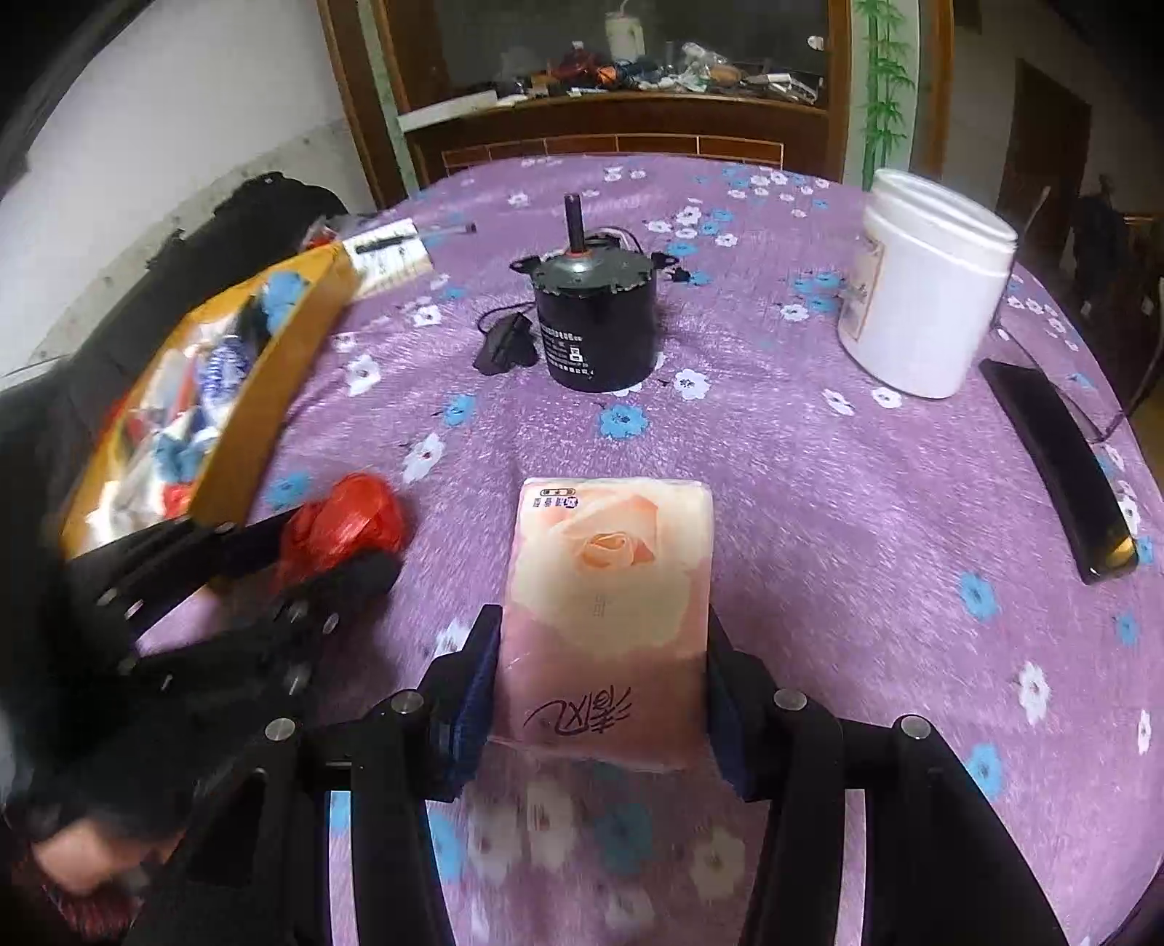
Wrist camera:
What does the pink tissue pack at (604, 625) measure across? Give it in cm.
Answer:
4.9 cm
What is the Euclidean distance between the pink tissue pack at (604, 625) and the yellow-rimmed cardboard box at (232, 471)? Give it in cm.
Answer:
21.6 cm
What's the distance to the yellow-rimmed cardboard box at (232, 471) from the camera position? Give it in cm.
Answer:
18.2 cm
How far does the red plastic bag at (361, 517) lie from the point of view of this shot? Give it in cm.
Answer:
14.1 cm
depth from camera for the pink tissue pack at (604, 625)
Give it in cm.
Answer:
10.1 cm
